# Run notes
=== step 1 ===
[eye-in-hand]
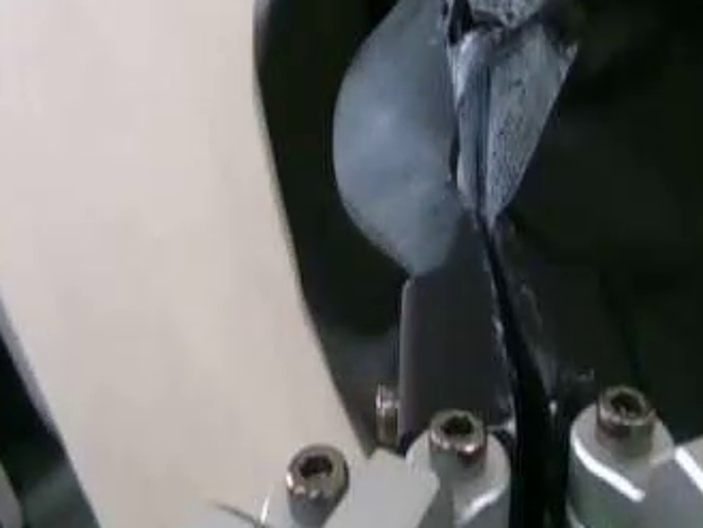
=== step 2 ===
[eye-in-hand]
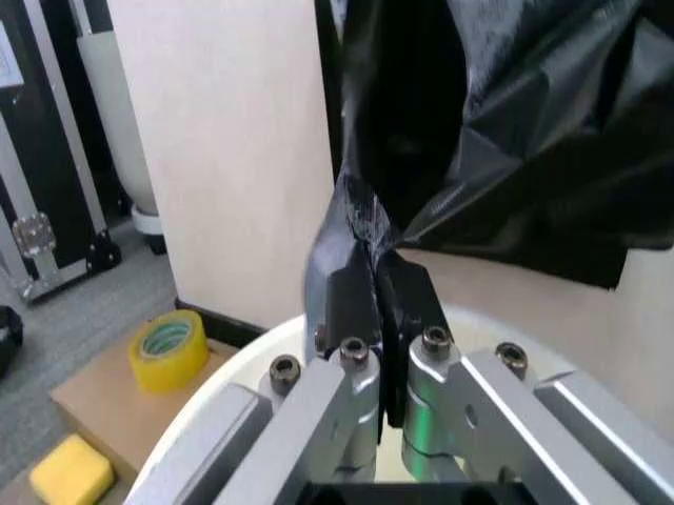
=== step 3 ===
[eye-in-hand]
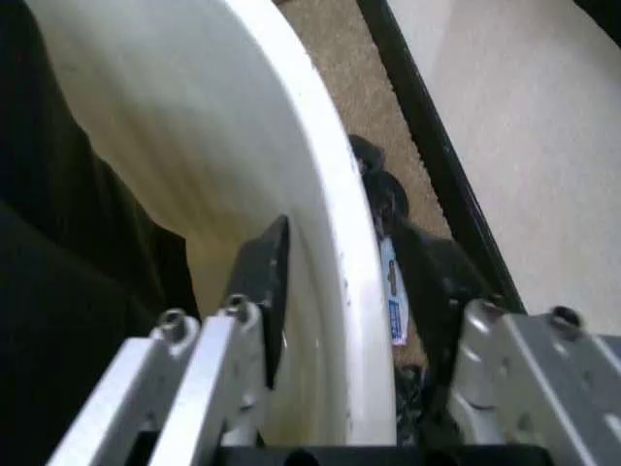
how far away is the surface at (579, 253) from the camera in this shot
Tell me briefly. Roughly 20.2 cm from the viewpoint.
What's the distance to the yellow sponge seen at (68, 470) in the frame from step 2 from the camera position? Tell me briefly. Depth: 49.2 cm.
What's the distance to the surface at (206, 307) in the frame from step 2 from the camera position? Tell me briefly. Roughly 71.9 cm from the viewpoint.
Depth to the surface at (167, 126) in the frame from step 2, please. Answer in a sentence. The depth is 61.0 cm.
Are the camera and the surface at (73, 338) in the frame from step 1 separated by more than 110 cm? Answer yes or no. no
